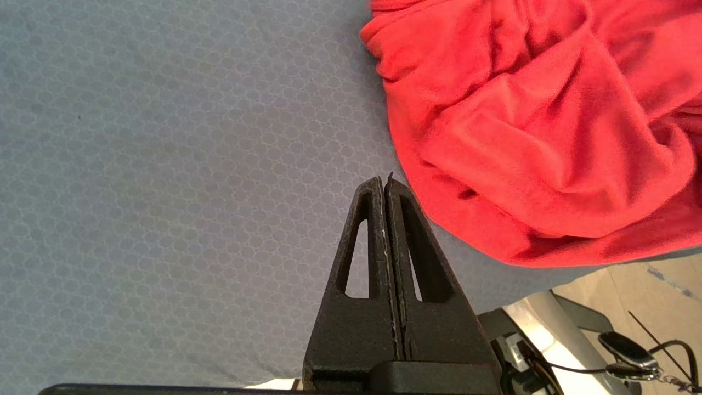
- I need to know if the point at (528,275) is closer than 0.3 metres to the camera. (Y/N)
- Y.
- In terms of depth, which comes first from the camera: the point at (67,320) or the point at (656,298)?
- The point at (67,320).
- In this picture, how far from the camera is the point at (90,157)? Give it in m.
- 0.196 metres.
- The point at (656,298) is how far from the point at (266,203)? Give it in m.
- 0.999 metres.
- I'd like the distance from the camera to the point at (311,312). Give it in m.
- 0.212 metres.
- Estimate how far from the lens the point at (640,196) is. Give it in m.
- 0.187 metres.
- depth from camera for the point at (266,203)
Give it in m.
- 0.209 metres.
